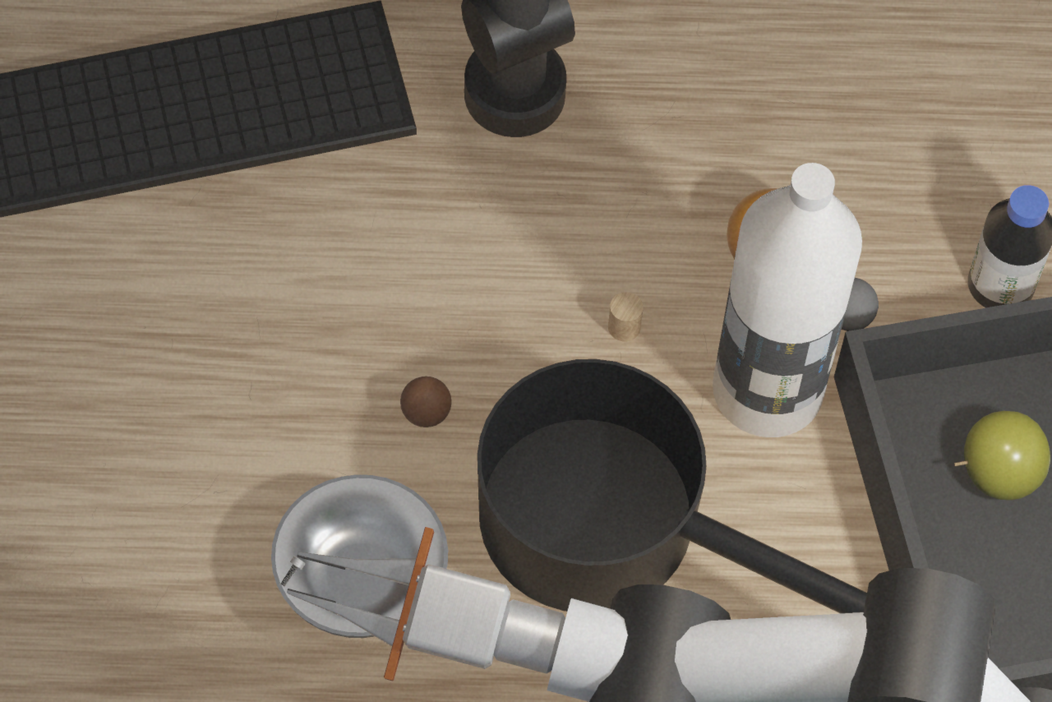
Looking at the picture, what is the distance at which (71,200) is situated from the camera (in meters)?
2.37

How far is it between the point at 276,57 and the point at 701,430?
47.7 centimetres

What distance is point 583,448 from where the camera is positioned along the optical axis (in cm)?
228.1

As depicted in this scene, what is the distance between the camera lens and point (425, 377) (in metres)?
2.27

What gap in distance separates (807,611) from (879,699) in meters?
0.39

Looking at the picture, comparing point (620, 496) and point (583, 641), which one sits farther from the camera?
point (620, 496)

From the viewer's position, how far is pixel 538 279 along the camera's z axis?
7.730 feet

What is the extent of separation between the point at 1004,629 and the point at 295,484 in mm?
551

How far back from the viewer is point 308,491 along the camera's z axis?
221.7cm

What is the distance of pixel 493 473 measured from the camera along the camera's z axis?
2.27 meters

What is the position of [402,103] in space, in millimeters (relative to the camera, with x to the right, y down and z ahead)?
(-101, -203, 2414)

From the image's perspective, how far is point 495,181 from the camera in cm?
239.8

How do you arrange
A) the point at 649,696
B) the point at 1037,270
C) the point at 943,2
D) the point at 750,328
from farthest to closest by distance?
the point at 943,2 → the point at 1037,270 → the point at 750,328 → the point at 649,696

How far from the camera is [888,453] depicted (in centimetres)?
220.7

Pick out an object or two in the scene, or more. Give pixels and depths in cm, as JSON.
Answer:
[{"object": "cylinder", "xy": [625, 316], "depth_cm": 230.4}, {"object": "bottle", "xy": [786, 305], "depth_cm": 211.0}]

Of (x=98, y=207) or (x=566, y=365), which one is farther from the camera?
(x=98, y=207)

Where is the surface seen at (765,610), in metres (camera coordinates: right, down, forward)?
(0.181, 0.196, 2.226)

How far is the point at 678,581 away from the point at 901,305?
0.30m
